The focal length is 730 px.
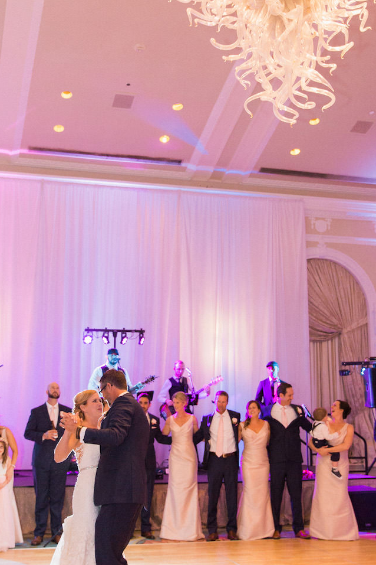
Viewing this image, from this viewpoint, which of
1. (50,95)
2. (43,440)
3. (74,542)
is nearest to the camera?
(74,542)

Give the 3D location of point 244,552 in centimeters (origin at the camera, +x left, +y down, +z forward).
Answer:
(-55, 265, 727)

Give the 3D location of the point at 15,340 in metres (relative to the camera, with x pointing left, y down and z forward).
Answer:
(2.36, 0.79, 9.90)

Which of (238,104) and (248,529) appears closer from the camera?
(248,529)

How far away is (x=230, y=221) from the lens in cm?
1122

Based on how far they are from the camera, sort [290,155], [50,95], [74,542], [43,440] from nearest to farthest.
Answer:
[74,542]
[43,440]
[50,95]
[290,155]

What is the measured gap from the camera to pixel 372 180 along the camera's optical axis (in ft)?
38.5

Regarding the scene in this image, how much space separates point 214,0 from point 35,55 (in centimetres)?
523

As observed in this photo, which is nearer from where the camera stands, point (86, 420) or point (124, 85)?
point (86, 420)

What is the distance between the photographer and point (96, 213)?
1067cm

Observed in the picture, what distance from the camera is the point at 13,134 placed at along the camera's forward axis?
32.0 ft

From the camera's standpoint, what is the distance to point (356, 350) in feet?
38.7

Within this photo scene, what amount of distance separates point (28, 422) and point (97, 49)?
442 cm

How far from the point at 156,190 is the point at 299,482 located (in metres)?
4.85

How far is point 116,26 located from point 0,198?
10.5ft

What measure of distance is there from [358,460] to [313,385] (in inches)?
51.2

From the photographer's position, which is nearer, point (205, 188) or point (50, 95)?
point (50, 95)

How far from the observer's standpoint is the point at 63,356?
10.1 metres

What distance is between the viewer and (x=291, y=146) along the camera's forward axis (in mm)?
10667

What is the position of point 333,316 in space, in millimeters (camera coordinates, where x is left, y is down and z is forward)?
(-2326, 534, 11753)

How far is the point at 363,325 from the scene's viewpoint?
39.0ft

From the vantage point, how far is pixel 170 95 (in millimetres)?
9465

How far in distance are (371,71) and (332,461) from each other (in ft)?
16.1
